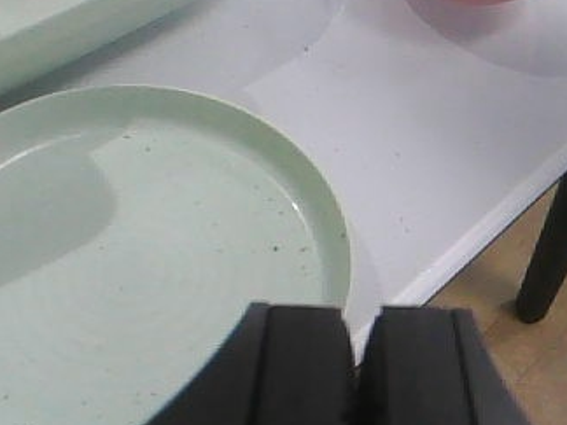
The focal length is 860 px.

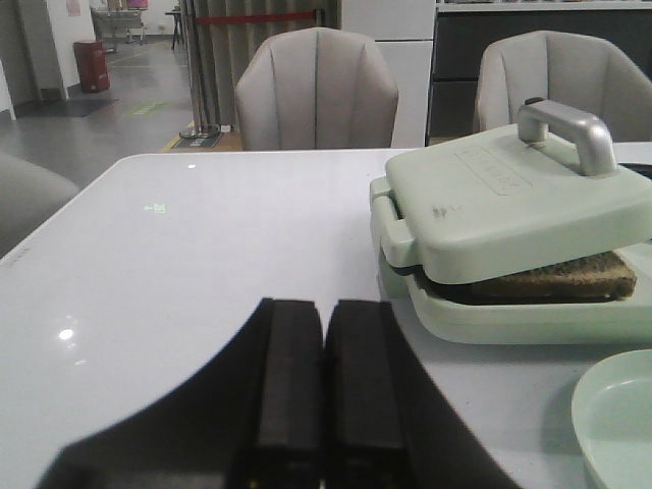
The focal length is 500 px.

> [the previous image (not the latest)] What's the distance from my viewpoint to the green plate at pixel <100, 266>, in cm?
37.1 centimetres
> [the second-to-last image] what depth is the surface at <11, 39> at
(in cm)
37.3 centimetres
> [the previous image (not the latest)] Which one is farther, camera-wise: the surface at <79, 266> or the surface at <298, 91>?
the surface at <298, 91>
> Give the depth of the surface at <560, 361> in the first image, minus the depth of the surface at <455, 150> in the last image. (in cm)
76.7 centimetres
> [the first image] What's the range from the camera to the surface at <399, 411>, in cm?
8.8 centimetres
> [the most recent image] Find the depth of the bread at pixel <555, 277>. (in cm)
35.1 centimetres
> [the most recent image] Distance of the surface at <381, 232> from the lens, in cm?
42.6 centimetres
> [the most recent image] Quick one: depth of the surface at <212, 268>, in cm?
52.7 centimetres
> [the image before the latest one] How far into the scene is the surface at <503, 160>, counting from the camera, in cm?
43.4 centimetres
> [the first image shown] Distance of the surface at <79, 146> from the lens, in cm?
40.7 centimetres
